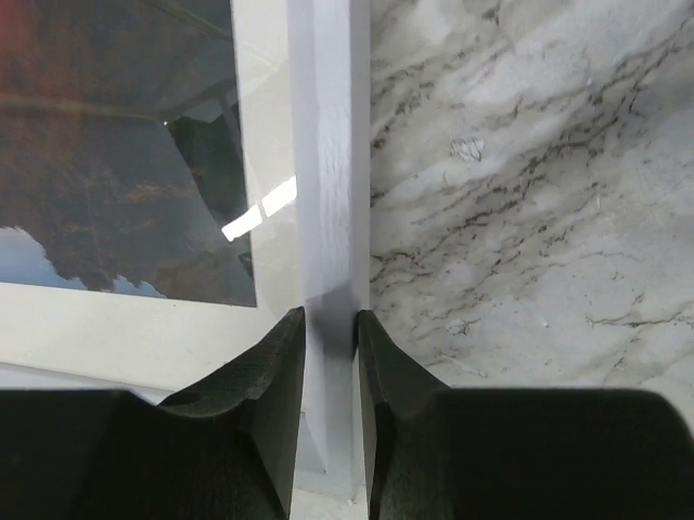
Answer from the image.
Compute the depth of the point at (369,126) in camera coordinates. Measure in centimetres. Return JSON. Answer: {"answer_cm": 15.4}
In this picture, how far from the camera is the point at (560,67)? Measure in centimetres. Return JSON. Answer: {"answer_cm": 13.7}
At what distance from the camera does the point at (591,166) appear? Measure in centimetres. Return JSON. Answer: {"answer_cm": 14.3}
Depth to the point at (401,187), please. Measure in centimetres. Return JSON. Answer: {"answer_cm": 16.0}
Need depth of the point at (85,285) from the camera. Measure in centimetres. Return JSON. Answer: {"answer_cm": 20.3}
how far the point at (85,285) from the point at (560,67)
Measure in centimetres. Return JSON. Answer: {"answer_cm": 22.0}
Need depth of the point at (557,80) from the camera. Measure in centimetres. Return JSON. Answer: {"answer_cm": 13.8}
